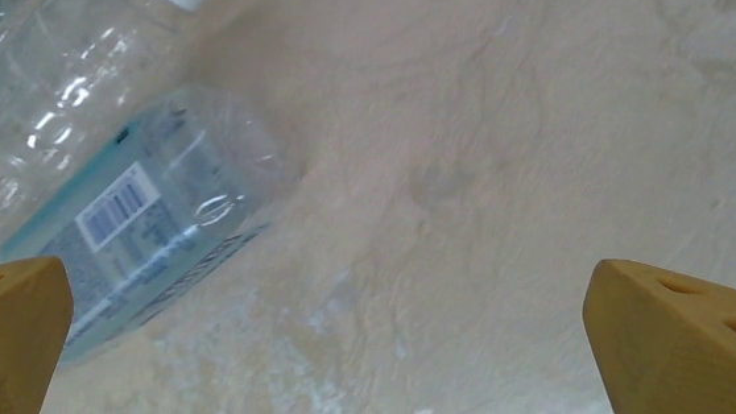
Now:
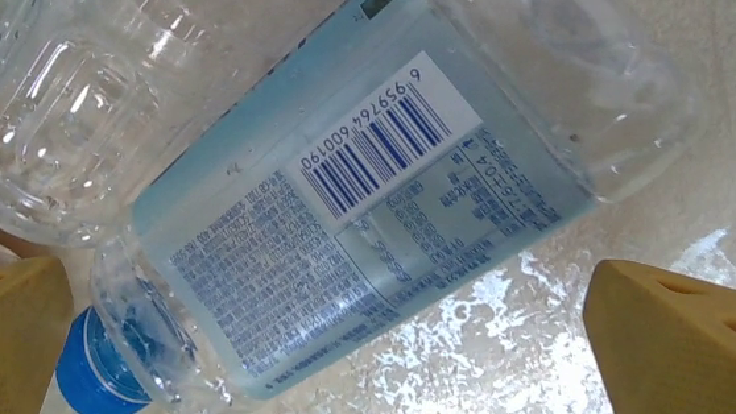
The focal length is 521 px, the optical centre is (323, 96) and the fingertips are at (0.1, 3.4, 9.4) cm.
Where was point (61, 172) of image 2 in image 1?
out of view
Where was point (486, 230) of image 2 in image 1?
[160, 250]
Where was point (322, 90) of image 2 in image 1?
[95, 179]
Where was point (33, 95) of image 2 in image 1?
out of view
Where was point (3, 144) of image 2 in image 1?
out of view
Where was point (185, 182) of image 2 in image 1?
[29, 229]
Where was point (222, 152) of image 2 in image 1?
[49, 212]
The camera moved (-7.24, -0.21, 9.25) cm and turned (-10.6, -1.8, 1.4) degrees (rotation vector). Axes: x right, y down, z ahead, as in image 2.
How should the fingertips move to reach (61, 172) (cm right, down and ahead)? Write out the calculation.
Match in image 1: out of view, so can't triangulate
Depth ≈ 11.3 cm
Right of the camera = (x − centre x) × depth ÷ focal length = (61 − 323) × 11.3 ÷ 521 = -5.7 cm
Down from the camera = (y − centre y) × depth ÷ focal length = (172 − 96) × 11.3 ÷ 521 = 1.6 cm
From the fingertips = (right, down, depth) − fingertips = (-5.7, 1.6, 11.3) − (0.1, 3.4, 9.4) = (-5.8, -1.8, 1.9) cm
Would the fingertips close on that exact spot? no
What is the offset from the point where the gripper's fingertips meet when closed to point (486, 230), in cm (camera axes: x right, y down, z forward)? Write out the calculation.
Match in image 1: (160, 250)
Lens distortion: small
Corrected for the turn = (160, 250) rotated by (10.6, 1.8, -1.4) degrees = (186, 152)
Shift in x = 186 − 486 = -300 px
Pixels from centre = 186 − 323 = -137 px
Depth = (focal length × move right − pixels from centre × move ahead) ÷ shift = (521 × (-7.24) − (-137) × 9.25) ÷ (-300) = (-3772.04 − (-1267.25)) ÷ (-300) = -2504.79 ÷ (-300) = 8.3 cm
Right of the camera = (x − centre x) × depth ÷ focal length = (486 − 323) × 8.3 ÷ 521 = 2.6 cm
Down from the camera = (y − centre y) × depth ÷ focal length = (230 − 96) × 8.3 ÷ 521 = 2.1 cm
From the fingertips = (right, down, depth) − fingertips = (2.6, 2.1, 8.3) − (0.1, 3.4, 9.4) = (2.5, -1.3, -1.1) cm
Would the fingertips close on that exact spot? maybe
